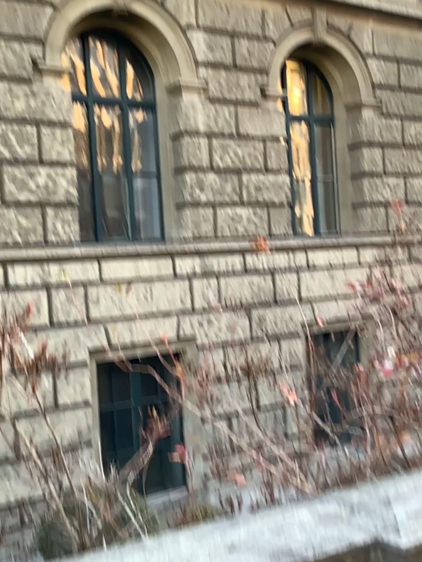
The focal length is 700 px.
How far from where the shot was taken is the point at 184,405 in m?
2.19

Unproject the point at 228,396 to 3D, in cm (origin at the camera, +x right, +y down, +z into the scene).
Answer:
(6, 39, 236)

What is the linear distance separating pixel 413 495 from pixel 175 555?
788 mm

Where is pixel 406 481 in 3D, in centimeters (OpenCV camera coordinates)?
(59, 61, 215)

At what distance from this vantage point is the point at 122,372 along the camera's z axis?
87.1 inches

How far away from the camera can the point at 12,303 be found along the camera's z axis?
8.09 ft

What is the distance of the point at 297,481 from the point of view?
221cm

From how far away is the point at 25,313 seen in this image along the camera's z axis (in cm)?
193

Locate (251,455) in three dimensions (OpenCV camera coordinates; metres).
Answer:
(0.13, 0.57, 2.29)

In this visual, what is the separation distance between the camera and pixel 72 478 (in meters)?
2.30

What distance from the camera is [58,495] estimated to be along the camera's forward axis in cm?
228

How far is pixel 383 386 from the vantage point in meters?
2.86

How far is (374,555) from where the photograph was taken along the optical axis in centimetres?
180
